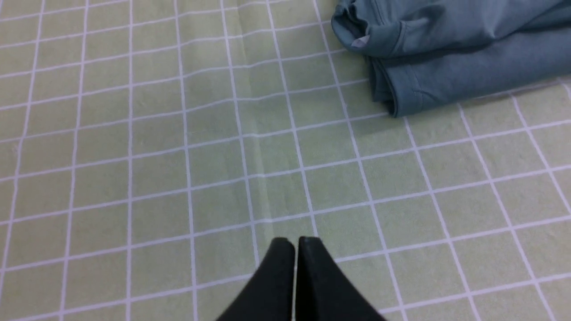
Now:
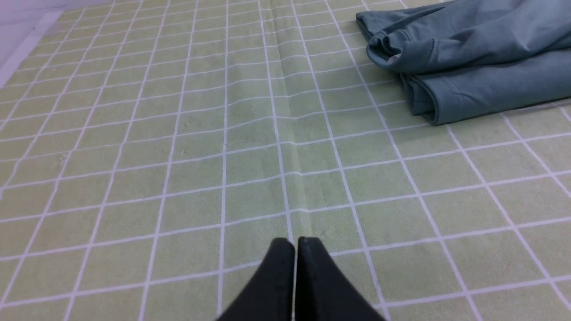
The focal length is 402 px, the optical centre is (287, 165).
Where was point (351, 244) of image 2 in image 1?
hidden
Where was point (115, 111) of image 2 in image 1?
[58, 80]
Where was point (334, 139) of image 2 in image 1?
[296, 130]
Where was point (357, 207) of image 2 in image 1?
[316, 216]
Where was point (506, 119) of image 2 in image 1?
[461, 111]
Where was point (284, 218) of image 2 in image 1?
[249, 230]
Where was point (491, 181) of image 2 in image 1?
[437, 187]
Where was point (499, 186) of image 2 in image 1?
[443, 194]
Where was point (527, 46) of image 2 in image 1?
[494, 33]
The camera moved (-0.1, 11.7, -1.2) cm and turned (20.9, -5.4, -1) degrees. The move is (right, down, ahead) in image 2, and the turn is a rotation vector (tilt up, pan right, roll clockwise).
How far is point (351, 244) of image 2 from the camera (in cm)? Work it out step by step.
Same point in image 1: hidden, so can't triangulate
Depth by eye ≈ 25.9 cm
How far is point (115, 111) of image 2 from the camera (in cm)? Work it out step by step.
Same point in image 1: (58, 80)
Lens distortion: small
With the camera's turn undone = (58, 80) rotated by (-20.9, 5.4, 1) degrees = (108, 226)
Parallax in y = 226 - 111 = 115 px
Pixels from centre = 226 - 165 = 61 px
Depth = (focal length * move down - pixels from centre * move ahead) / parallax = (402 * 11.7 - 61 * (-1.2)) / 115 = (4703.4 - (-73.2)) / 115 = 4776.6 / 115 = 41.5 cm
